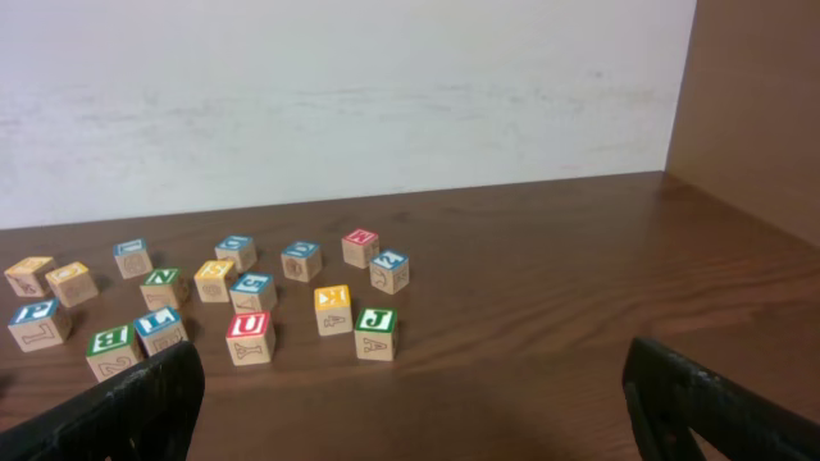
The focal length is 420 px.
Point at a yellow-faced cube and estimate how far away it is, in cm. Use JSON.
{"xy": [27, 273], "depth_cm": 41.5}
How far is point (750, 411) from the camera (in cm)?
6.1
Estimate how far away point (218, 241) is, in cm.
52.2
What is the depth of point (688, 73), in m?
0.615
